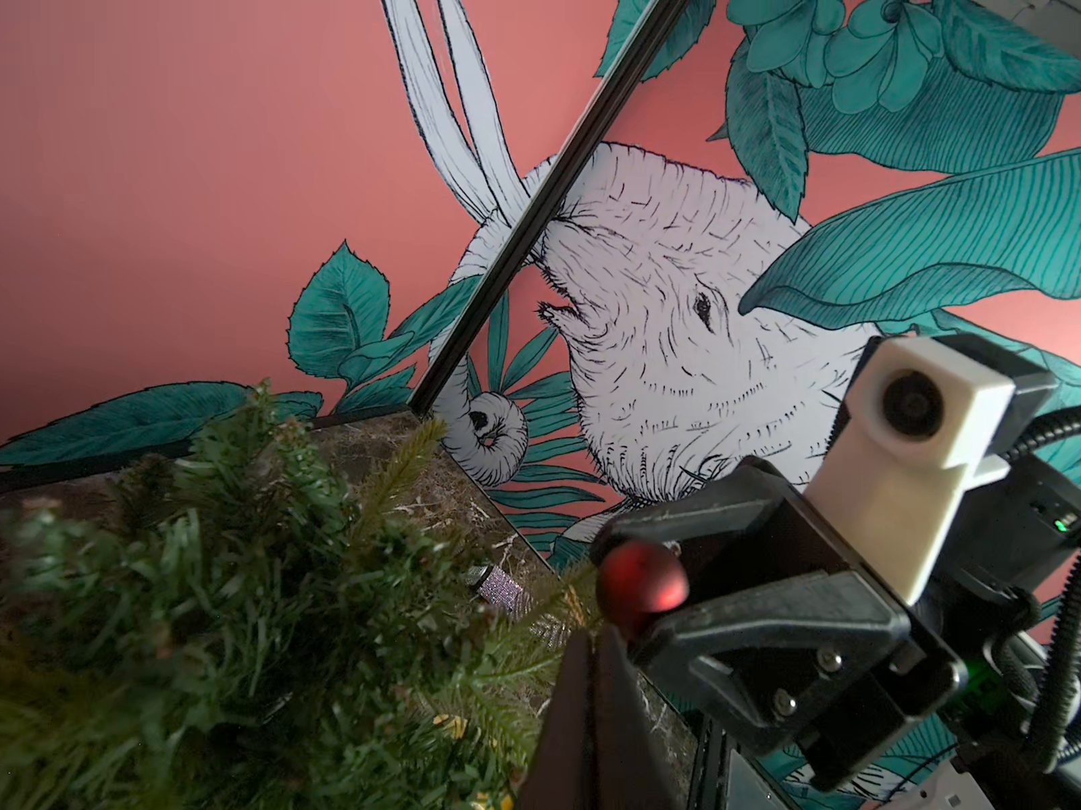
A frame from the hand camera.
<question>The dark-red ball — depth? Answer in a sentence.</question>
<answer>It's 11.7 cm away.</answer>
<question>Can I get the width of the dark-red ball? Tell me briefly.</question>
<answer>Maybe 2.4 cm.</answer>
